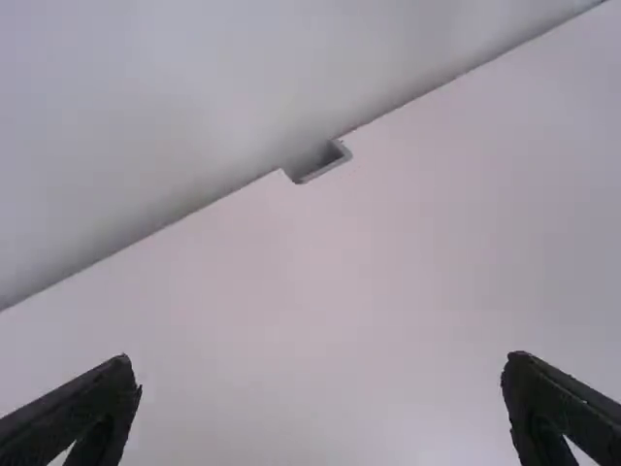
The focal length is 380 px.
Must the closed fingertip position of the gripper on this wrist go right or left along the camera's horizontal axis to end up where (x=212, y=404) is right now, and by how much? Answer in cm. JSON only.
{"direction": "left", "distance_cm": 7.1}

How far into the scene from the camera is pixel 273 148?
1.232 feet

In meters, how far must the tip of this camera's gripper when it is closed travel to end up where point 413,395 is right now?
0.18

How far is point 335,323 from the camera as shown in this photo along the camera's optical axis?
27.9 cm

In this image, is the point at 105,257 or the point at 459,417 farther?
the point at 105,257

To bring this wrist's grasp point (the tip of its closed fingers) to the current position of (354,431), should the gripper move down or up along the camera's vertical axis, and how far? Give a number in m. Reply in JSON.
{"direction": "down", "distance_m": 0.089}

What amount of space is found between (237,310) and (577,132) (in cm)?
36.9

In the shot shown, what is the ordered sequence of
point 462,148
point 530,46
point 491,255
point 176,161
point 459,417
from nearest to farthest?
point 459,417 → point 491,255 → point 176,161 → point 462,148 → point 530,46

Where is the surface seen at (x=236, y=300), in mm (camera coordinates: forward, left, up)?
(293, 64, -49)

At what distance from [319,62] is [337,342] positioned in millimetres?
242

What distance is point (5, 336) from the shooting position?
286 millimetres

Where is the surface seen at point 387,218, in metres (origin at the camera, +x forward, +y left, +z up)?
(0.328, -0.059, 0.015)

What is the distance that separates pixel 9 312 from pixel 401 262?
0.31m

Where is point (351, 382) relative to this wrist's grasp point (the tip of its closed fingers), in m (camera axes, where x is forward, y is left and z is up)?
(0.161, -0.022, -0.064)

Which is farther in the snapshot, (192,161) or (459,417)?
(192,161)

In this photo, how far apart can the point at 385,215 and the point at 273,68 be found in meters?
0.16

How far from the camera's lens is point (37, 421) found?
0.06 metres

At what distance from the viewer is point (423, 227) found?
1.053ft

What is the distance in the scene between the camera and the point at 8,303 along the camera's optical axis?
1.053 feet

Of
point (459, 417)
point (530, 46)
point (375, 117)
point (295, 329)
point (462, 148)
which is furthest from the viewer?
point (530, 46)

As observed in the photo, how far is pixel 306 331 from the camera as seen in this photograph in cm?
27.7

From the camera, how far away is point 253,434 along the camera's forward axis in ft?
0.79

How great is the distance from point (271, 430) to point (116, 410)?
0.18 metres

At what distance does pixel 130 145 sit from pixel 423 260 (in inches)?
9.77

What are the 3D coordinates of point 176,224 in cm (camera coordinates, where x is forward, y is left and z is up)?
(33.8, 12.7, 1.1)

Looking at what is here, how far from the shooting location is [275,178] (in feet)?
1.19

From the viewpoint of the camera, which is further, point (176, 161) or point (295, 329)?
point (176, 161)
